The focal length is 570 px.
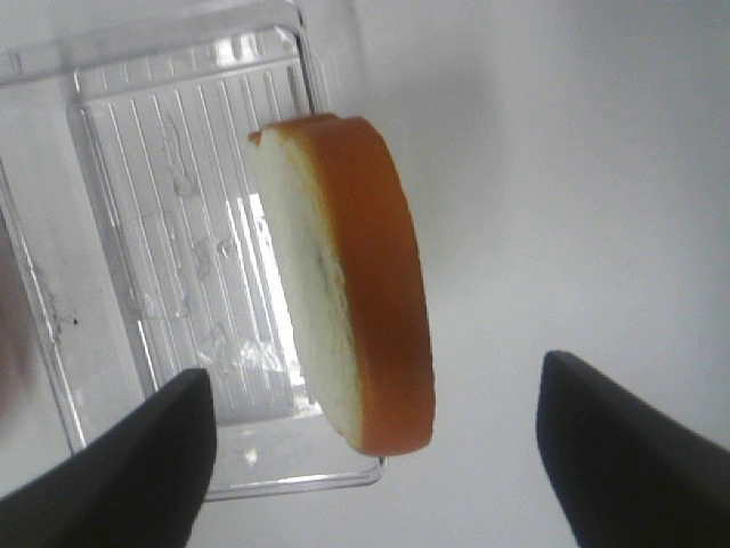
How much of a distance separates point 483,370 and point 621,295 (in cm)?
7.2

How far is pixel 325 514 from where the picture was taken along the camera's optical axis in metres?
0.299

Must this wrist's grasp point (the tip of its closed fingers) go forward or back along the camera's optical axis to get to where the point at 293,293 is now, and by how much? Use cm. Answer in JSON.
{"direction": "forward", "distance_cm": 9.8}

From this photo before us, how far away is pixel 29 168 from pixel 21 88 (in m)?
0.037

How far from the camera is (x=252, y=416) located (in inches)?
11.47

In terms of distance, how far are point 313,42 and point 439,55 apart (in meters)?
0.056

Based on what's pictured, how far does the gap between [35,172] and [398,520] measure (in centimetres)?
24.9

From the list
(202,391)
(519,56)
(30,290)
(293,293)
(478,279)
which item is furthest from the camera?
(30,290)

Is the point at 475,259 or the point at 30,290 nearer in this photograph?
the point at 475,259

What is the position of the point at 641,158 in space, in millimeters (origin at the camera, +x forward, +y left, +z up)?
(249, -120, 41)

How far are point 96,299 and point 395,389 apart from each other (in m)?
0.206

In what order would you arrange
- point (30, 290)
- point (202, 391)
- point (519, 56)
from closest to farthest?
point (202, 391), point (519, 56), point (30, 290)

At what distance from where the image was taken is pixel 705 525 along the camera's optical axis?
6.6 cm

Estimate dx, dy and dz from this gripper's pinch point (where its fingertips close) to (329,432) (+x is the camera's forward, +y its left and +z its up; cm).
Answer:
(16.9, 1.8, -5.9)

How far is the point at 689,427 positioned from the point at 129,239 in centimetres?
28.1

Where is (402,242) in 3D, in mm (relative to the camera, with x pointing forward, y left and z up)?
(135, -9, 3)

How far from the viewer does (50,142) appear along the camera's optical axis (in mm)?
272

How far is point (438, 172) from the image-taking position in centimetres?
25.8

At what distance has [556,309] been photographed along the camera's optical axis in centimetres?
26.6

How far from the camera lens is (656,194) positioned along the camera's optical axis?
0.826ft

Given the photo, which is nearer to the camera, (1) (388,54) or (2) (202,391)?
(2) (202,391)

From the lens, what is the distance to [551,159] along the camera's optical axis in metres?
0.253

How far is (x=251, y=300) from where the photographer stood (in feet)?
0.912

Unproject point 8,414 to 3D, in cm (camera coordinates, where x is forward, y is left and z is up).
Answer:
(30.5, 18.9, -8.6)

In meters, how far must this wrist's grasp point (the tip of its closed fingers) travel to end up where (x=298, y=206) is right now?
0.064

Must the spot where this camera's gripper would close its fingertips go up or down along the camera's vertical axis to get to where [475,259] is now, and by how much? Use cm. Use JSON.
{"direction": "up", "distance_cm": 2.8}

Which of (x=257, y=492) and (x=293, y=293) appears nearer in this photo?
(x=293, y=293)
